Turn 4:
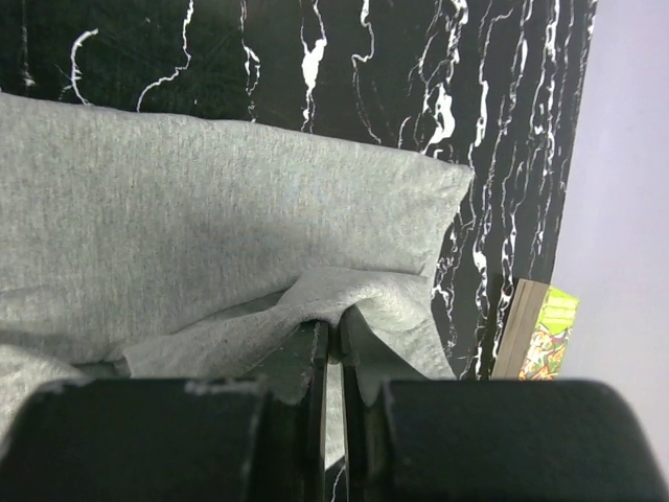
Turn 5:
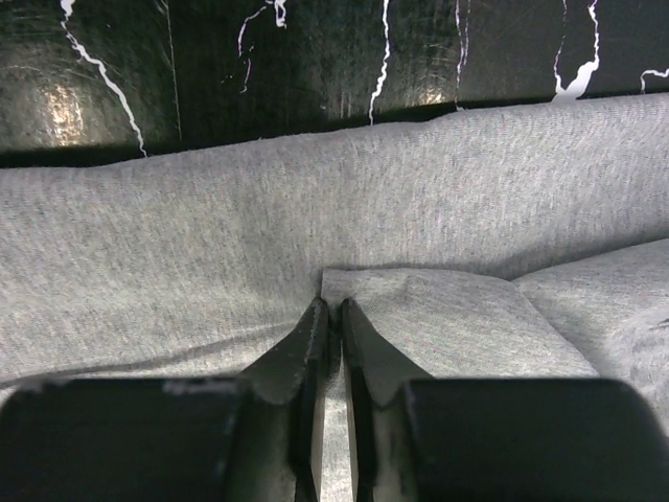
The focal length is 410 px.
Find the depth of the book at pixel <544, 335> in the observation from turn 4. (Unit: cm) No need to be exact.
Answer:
about 45 centimetres
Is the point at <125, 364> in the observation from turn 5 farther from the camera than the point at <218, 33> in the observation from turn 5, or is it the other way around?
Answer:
the point at <125, 364> in the observation from turn 5
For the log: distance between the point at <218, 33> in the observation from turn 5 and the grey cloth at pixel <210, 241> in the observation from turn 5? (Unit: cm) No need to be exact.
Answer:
about 6 centimetres
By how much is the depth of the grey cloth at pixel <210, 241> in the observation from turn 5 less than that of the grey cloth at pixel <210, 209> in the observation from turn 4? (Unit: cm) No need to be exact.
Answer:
7 centimetres
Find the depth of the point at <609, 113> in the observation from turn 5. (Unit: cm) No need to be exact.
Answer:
about 14 centimetres
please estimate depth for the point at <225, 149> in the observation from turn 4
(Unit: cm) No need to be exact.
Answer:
about 19 centimetres
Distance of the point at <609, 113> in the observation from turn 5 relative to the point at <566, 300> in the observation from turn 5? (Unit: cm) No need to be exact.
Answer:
about 7 centimetres
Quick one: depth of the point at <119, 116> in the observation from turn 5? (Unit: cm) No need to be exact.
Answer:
about 11 centimetres
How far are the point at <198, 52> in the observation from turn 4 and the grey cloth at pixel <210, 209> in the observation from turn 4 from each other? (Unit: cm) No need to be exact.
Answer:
about 7 centimetres
